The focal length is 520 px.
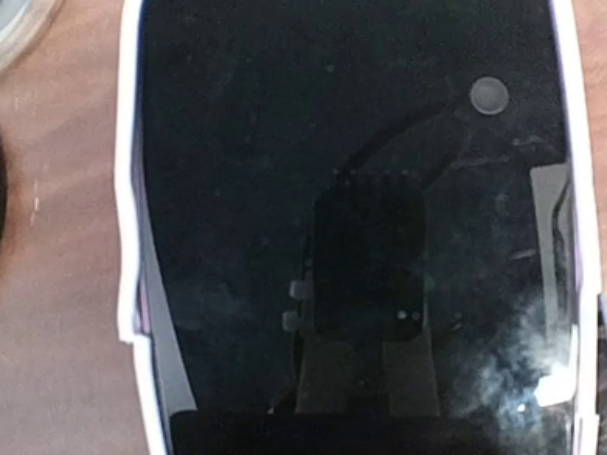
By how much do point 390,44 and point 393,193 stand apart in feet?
0.079

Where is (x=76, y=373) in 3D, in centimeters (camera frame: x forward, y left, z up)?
(18.4, 8.9, -5.3)

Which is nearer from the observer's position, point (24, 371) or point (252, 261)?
point (252, 261)

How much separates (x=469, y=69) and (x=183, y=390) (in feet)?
0.227

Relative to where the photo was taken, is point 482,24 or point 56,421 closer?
point 482,24

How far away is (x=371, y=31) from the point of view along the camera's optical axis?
8.0cm

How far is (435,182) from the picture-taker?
0.258 ft

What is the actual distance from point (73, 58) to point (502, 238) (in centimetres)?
19.7

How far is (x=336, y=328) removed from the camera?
0.080 m

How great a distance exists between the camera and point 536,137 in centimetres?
7.6

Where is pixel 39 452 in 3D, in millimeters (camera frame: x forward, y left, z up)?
(182, 111, -87)

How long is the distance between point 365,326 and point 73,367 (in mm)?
149

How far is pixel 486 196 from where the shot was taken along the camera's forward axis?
78 millimetres

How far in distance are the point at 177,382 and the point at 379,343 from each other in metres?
0.033

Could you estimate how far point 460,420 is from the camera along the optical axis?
76 millimetres

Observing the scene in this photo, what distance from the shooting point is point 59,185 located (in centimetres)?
19.6

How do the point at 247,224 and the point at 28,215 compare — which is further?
the point at 28,215

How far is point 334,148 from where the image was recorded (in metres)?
0.081

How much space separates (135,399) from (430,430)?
0.444ft

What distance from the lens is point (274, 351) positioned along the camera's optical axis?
0.081 meters

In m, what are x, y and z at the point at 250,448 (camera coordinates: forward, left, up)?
(0.080, 0.009, -0.035)
